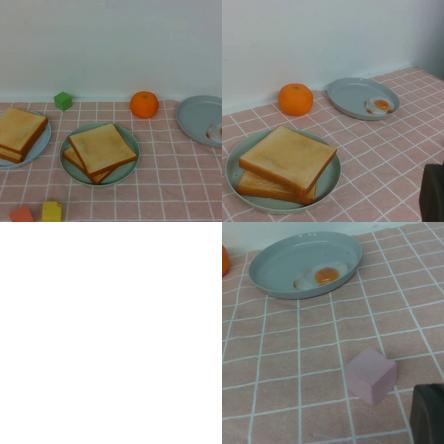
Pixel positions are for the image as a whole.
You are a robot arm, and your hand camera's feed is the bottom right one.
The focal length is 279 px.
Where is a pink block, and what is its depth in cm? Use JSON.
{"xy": [370, 376], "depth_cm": 24.5}
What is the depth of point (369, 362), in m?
0.26
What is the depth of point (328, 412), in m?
0.27
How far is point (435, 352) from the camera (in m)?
0.30
